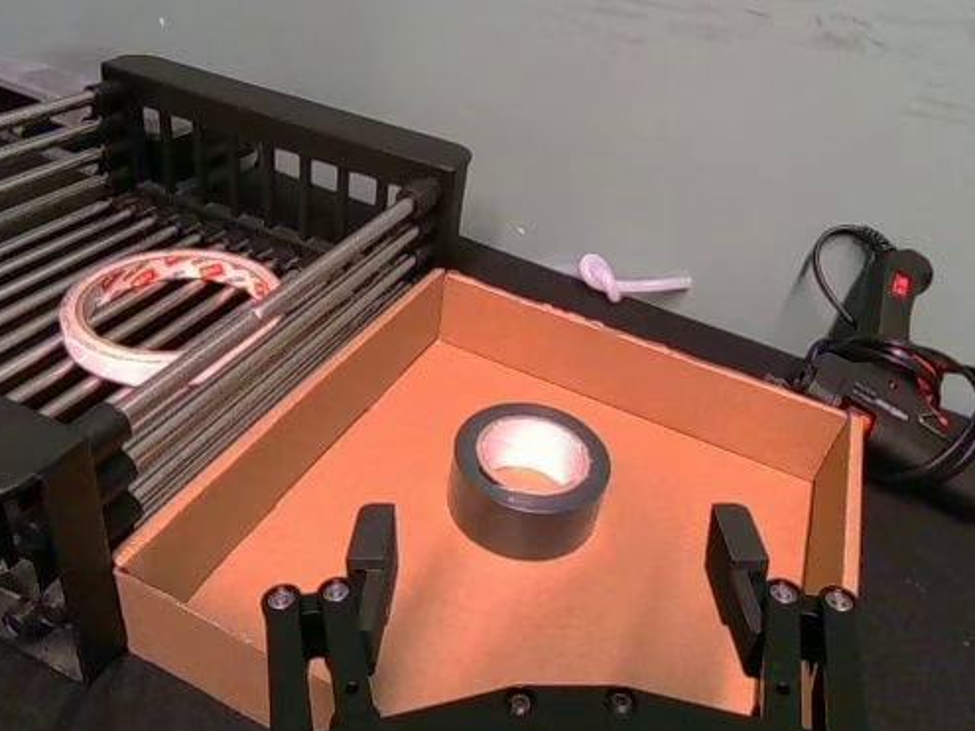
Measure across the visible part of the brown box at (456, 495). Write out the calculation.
True size ≈ 23.6 cm
Opposite edges: (172, 501), (860, 487)
Size in the image = √((860 - 172)² + (501 - 487)²) = 688 px
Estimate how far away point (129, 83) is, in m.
0.413
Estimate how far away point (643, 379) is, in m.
0.356
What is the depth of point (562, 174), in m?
0.456
